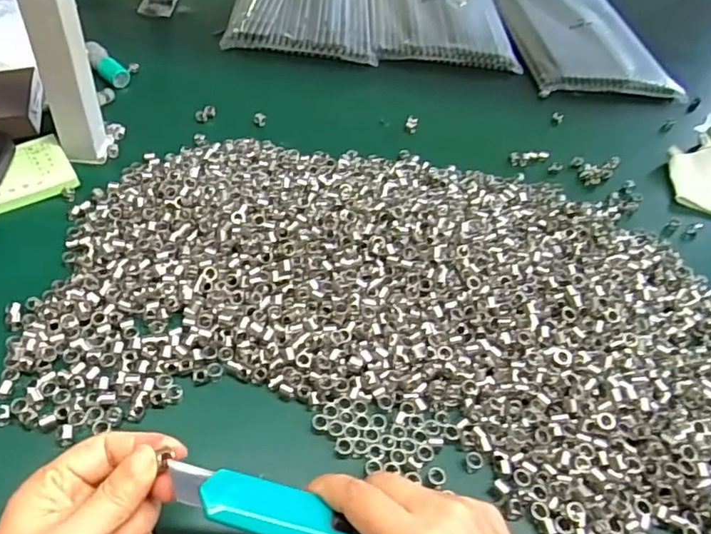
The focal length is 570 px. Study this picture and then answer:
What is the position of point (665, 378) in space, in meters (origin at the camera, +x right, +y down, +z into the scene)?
(0.213, 0.076, 0.403)

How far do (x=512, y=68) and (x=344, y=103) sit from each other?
243 millimetres

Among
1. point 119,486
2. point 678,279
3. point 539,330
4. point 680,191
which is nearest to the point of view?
point 119,486

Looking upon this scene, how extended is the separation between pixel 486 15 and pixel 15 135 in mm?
607

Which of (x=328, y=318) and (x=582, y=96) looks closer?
(x=328, y=318)

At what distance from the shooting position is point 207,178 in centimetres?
46.8

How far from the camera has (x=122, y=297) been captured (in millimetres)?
393

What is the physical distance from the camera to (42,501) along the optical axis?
0.822 ft

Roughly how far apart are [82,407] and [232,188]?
20.8 centimetres

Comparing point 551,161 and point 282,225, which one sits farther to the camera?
point 551,161

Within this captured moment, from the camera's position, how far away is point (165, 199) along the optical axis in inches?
17.74

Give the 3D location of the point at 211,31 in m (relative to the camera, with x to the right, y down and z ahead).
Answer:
(-0.183, -0.300, 0.707)

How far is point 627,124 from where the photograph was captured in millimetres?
672

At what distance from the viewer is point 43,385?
0.34 m

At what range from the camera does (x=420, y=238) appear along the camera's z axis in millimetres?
443

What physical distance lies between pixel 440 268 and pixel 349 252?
0.07 meters

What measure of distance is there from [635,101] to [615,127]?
10.4 centimetres

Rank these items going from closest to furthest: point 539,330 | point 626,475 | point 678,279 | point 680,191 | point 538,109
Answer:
point 626,475 < point 539,330 < point 678,279 < point 680,191 < point 538,109

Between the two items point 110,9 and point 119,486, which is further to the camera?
point 110,9

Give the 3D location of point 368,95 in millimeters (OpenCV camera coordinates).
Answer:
(14, -196, 644)

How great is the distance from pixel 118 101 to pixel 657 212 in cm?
54.9

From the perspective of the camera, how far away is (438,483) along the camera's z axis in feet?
1.11

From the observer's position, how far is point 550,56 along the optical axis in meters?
0.73
